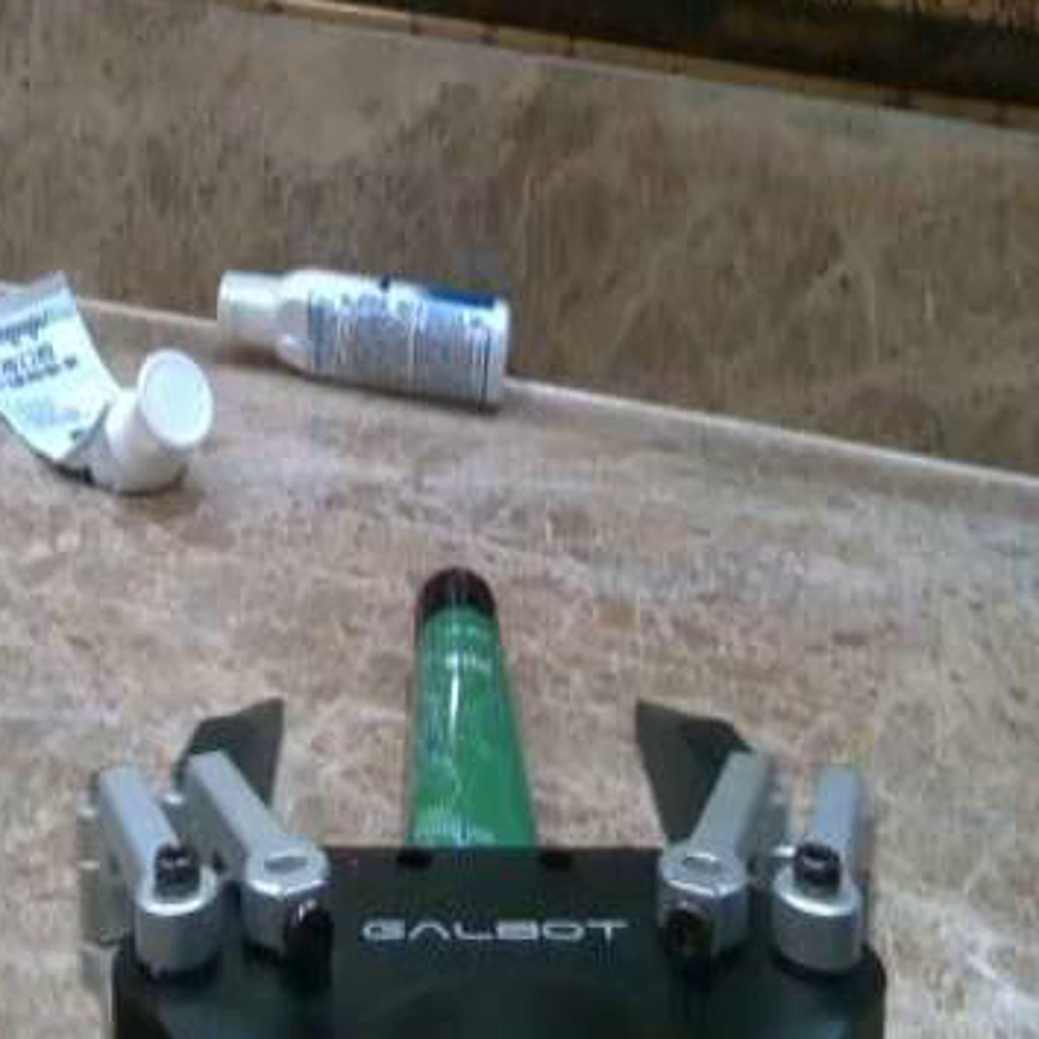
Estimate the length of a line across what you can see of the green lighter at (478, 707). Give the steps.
Physical size ≈ 2.5 cm
Edges: (412, 707), (515, 707)
Size in the image = 515 - 412 = 103 px
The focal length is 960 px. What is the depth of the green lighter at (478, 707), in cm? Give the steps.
Distance from the camera = focal length * physical size / size in the image = 960 * 2.5 / 103 = 23.3 cm
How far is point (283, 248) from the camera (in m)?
0.494
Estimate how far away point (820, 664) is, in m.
0.306
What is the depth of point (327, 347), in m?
0.450
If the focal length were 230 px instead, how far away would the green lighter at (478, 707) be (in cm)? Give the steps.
Distance from the camera = focal length * physical size / size in the image = 230 * 2.5 / 103 = 5.6 cm
